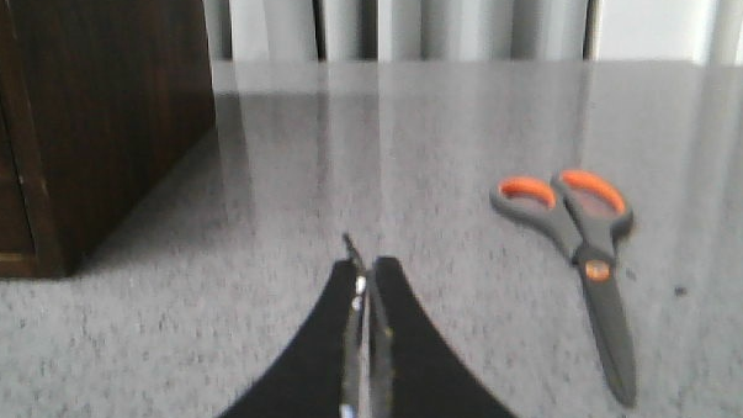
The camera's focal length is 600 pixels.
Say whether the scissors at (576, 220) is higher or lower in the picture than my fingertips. Higher.
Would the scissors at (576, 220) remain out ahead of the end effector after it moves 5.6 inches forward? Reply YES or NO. YES.
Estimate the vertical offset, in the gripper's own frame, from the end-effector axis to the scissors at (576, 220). Down 3.7 inches.
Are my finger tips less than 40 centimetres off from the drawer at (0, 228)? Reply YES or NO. YES.
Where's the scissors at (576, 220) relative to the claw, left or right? Right.
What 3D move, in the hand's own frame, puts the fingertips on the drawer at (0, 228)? Left 7.0 inches, down 3.0 inches, forward 6.5 inches.
